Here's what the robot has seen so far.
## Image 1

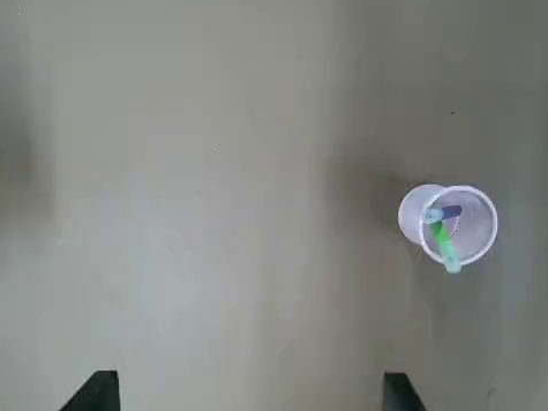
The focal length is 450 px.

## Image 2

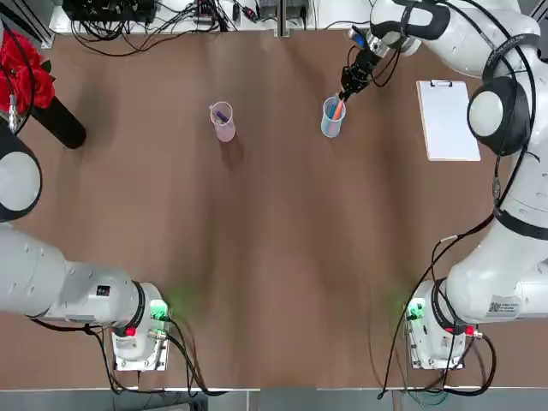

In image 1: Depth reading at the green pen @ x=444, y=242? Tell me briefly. Roughly 511 mm.
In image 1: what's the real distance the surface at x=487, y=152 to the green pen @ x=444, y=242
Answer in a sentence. They're about 157 mm apart.
